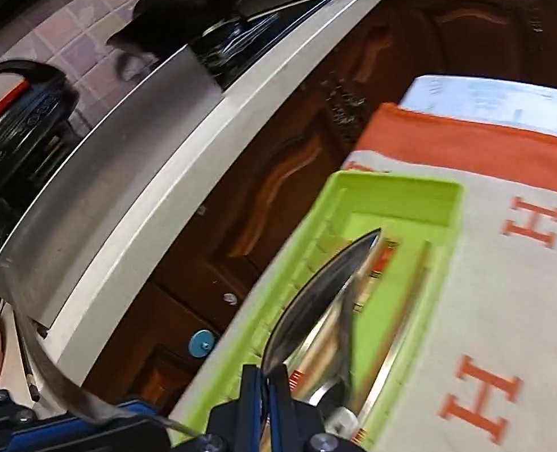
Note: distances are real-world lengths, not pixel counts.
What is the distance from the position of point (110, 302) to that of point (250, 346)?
0.147 meters

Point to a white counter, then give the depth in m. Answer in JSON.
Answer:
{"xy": [176, 188], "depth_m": 0.335}

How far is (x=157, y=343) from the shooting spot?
1.176ft

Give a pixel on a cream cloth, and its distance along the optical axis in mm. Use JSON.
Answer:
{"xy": [545, 347], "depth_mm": 171}

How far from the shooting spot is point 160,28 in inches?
21.88

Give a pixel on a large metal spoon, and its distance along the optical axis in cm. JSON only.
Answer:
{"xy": [318, 307], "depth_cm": 11.8}

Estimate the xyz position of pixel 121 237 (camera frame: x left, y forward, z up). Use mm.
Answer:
(156, 324, -7)

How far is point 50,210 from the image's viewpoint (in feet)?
0.963

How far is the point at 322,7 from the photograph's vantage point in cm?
58.4

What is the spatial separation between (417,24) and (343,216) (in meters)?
0.700

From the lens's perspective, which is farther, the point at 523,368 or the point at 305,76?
the point at 305,76

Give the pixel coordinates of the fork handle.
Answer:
(51, 364)

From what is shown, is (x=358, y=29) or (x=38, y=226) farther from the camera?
(x=358, y=29)

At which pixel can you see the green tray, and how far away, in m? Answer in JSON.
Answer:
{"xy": [398, 188], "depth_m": 0.278}

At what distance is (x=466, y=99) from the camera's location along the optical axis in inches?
14.82

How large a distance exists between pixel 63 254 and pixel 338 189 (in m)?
0.279

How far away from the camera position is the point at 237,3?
0.589 metres

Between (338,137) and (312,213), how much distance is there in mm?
317

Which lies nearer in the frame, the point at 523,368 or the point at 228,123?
the point at 523,368

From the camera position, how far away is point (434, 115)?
361mm

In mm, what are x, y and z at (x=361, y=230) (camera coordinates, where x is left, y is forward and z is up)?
(-75, 308, -3)

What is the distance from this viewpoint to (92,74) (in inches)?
28.57
